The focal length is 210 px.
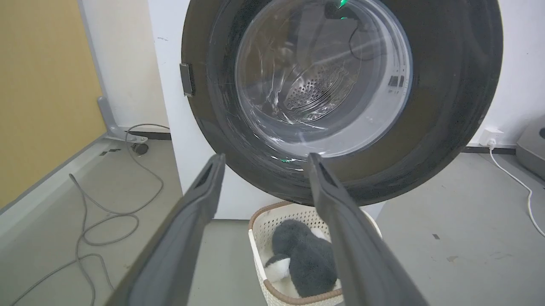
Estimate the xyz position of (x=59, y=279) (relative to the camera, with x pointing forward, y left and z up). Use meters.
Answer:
(0.505, 0.554, -0.344)

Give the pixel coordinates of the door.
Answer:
(323, 76)

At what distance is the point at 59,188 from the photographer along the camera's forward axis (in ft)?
2.49

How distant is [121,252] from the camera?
1.912ft

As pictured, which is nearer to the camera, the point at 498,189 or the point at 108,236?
the point at 108,236

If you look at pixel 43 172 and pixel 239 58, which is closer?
pixel 239 58

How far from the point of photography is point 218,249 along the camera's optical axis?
0.61 metres

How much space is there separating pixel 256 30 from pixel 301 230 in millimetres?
493

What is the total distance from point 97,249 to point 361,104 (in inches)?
32.55

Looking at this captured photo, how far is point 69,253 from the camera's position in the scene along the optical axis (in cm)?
56.6

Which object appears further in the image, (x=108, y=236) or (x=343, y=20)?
(x=108, y=236)

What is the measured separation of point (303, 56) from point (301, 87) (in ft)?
0.23

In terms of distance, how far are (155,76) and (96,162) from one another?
47.5 centimetres

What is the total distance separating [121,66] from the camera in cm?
90.6

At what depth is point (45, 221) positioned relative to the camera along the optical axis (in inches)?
25.48

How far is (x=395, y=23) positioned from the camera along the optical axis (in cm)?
37.0

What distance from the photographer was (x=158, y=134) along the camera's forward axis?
42.89 inches

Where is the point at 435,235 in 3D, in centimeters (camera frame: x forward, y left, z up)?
(69.5, -56.2, -30.3)
